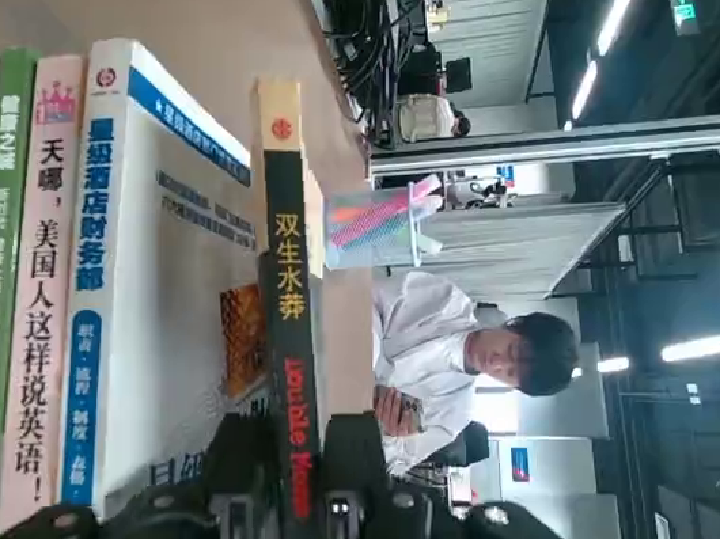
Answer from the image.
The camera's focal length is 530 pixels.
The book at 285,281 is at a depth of 12 cm.
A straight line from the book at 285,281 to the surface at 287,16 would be 42 cm long.
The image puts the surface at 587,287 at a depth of 635 cm.
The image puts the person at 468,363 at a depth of 141 cm.
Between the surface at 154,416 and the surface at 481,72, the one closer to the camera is the surface at 154,416.
